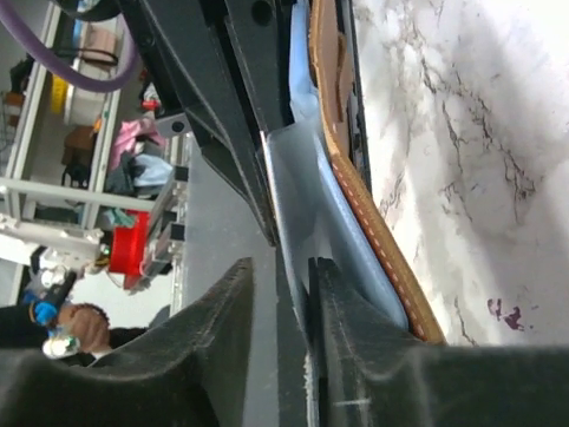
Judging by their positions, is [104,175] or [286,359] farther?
[104,175]

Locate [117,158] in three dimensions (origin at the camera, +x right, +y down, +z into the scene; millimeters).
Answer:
(-773, -255, 2169)

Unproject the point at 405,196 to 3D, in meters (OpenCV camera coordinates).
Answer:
(0.075, -0.011, 0.285)

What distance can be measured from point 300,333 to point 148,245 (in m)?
0.728

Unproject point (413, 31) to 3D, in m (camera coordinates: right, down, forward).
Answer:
(0.086, -0.121, 0.300)

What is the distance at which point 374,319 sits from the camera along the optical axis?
9.2 centimetres

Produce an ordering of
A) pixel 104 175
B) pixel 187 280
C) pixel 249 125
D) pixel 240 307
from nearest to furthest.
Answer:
pixel 240 307
pixel 249 125
pixel 187 280
pixel 104 175

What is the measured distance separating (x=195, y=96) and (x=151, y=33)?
0.030m

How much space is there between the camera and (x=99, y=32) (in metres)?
2.317

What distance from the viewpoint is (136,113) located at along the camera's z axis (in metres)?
2.423

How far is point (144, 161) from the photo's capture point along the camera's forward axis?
2116mm

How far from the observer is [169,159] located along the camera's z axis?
2.214 metres

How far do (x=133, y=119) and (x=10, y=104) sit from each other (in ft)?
1.755

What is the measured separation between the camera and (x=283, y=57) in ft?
0.556

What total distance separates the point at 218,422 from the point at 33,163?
2.504 meters

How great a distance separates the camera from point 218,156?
0.693 feet

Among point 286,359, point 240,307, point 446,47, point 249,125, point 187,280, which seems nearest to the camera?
point 240,307

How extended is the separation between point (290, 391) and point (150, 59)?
0.283 metres

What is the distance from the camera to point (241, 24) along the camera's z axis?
0.163 meters

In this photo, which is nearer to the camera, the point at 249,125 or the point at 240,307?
the point at 240,307

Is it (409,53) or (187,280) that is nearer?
(409,53)

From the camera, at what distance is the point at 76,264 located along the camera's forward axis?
1.033 m

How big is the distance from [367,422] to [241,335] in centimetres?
7.7
